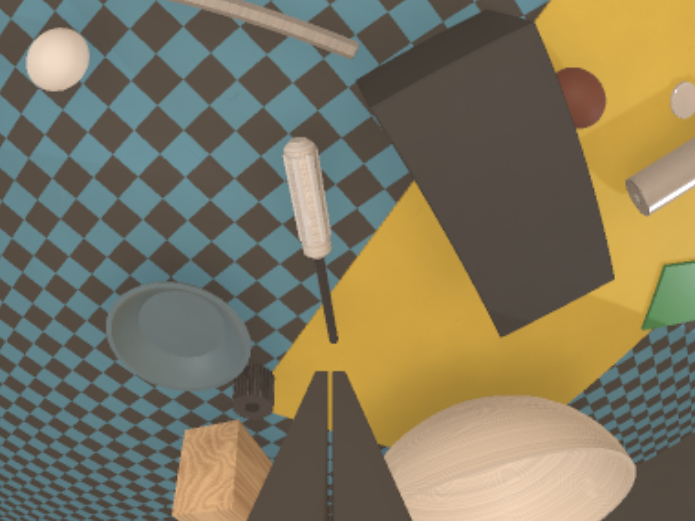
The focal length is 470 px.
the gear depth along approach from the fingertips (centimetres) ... 9
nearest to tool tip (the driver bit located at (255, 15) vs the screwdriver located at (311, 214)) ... screwdriver
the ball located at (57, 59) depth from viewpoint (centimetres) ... 13
